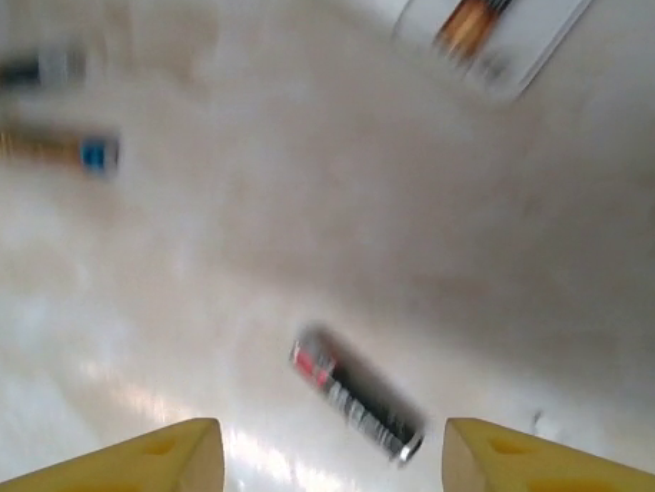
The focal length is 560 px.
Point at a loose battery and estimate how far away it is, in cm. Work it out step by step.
Pixel: (355, 395)
Edges: (298, 335), (419, 448)
Span in the image = √((419 − 298)² + (448 − 335)²) = 166 px
Physical span ≈ 4.6 cm
Depth = focal length × physical span / span in the image = 560 × 4.6 / 166 = 15.5 cm
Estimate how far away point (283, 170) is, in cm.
16.5
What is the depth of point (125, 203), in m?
0.17
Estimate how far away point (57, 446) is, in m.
0.18
